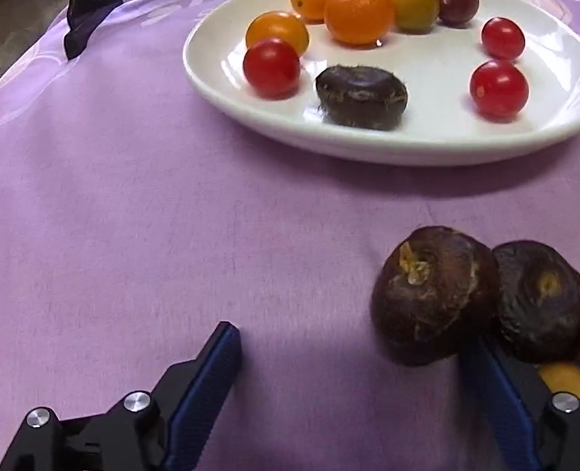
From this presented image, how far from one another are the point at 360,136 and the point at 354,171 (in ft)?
0.127

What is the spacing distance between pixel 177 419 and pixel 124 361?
0.061m

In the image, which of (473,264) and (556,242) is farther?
(556,242)

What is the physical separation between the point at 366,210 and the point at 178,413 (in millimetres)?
104

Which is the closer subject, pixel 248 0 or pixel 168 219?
pixel 168 219

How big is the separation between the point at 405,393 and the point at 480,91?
0.138 meters

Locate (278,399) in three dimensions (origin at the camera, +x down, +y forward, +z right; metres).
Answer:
(0.052, 0.110, -0.005)

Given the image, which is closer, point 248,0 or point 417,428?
point 417,428

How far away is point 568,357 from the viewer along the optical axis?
86 millimetres

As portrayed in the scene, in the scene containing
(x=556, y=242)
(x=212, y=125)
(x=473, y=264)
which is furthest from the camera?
(x=212, y=125)

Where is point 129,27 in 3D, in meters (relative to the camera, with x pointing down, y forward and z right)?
(-0.212, 0.317, -0.176)

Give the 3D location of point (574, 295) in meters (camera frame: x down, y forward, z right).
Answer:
(0.020, 0.092, 0.090)

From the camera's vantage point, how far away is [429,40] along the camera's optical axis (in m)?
0.217

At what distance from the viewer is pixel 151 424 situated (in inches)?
2.88

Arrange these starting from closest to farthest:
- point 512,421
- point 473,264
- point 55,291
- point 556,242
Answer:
point 512,421 < point 473,264 < point 556,242 < point 55,291

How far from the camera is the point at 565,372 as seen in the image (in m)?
0.080

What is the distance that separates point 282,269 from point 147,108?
0.485ft

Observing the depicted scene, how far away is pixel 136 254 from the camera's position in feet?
0.493

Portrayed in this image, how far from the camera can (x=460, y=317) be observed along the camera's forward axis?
9.0 centimetres

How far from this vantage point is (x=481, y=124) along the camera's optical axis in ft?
0.522

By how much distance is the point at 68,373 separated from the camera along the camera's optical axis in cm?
12.2

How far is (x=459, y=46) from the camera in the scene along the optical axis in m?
0.209

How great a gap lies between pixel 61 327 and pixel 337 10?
8.88 inches
